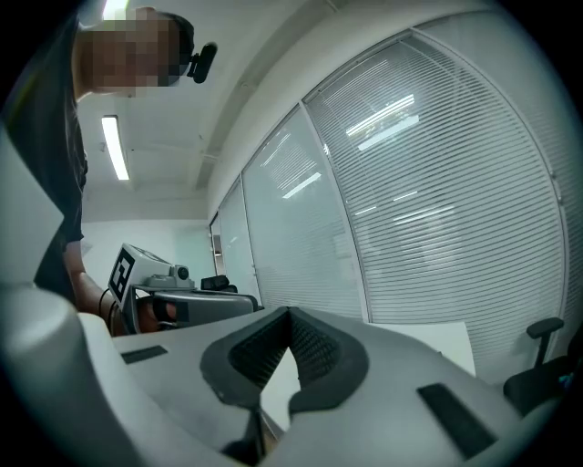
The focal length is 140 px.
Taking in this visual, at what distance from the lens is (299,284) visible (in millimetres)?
954

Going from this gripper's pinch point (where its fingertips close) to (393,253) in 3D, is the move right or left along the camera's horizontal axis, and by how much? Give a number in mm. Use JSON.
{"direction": "right", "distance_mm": 455}

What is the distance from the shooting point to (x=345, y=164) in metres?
0.669

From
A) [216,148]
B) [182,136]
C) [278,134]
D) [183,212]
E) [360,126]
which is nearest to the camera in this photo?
[360,126]

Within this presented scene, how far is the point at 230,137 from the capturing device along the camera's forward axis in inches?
75.35

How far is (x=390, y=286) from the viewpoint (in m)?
0.534

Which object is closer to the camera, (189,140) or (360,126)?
(360,126)

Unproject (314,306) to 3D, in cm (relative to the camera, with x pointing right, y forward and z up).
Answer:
(15.1, 85.8, -48.8)

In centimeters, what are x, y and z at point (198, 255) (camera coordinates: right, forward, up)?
(-206.5, 266.3, -47.2)

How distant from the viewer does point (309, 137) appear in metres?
0.830

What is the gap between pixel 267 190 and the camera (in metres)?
1.187

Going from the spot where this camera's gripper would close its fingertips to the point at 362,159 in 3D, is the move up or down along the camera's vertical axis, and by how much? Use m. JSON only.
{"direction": "up", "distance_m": 0.433}

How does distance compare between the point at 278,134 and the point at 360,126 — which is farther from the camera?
the point at 278,134

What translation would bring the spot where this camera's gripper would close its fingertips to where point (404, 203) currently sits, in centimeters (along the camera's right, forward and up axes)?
(48.3, 37.9, 18.3)

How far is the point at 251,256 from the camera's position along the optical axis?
4.606 feet

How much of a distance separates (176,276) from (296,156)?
1.016m

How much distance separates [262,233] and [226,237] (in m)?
1.048

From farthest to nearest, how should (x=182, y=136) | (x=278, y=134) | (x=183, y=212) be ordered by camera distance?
(x=183, y=212) > (x=182, y=136) > (x=278, y=134)

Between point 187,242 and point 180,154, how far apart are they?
5.985ft

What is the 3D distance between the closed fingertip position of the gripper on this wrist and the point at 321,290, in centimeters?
79.7

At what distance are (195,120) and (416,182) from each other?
2.794 metres

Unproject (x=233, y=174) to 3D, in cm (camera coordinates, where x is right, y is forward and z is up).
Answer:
(-80.7, 172.8, 82.3)

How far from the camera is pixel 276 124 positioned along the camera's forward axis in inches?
41.69

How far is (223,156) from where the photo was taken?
2.080 metres

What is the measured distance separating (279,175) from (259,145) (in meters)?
0.529

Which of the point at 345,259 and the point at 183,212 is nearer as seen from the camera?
the point at 345,259

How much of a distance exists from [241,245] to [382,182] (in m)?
1.510
